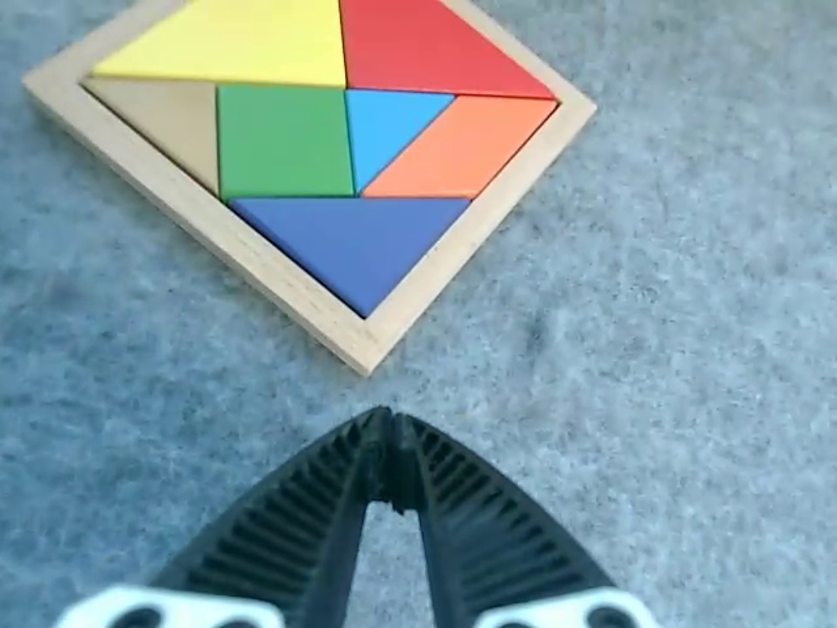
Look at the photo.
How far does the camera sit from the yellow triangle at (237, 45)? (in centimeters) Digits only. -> 17.2
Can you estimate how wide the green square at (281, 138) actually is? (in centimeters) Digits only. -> 3.5
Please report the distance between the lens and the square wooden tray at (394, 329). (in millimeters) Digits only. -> 156
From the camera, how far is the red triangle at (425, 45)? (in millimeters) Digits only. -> 187
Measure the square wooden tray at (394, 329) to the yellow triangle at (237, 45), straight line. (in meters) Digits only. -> 0.095
